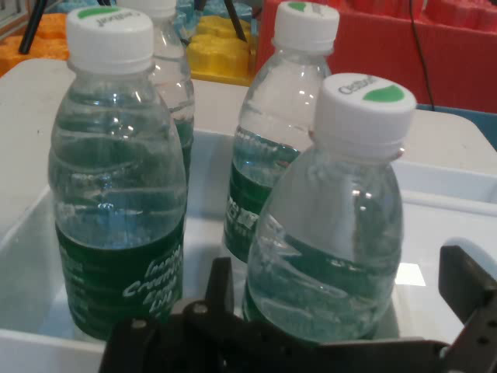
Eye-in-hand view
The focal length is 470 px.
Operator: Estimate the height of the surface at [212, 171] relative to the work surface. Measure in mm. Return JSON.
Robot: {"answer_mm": 46}
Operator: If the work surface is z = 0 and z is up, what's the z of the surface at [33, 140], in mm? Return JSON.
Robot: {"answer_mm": 0}
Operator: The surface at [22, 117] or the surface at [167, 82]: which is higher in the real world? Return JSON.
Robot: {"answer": "surface at [167, 82]"}
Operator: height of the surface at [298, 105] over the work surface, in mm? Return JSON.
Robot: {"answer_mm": 143}
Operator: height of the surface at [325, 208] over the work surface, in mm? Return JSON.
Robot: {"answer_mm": 151}
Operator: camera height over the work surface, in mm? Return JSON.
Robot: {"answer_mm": 244}
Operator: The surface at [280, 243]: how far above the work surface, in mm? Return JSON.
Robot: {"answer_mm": 132}
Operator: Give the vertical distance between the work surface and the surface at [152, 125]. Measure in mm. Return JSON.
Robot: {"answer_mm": 151}
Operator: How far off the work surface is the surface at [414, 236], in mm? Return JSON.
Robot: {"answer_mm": 76}
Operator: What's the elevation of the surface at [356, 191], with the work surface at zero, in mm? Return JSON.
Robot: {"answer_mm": 159}
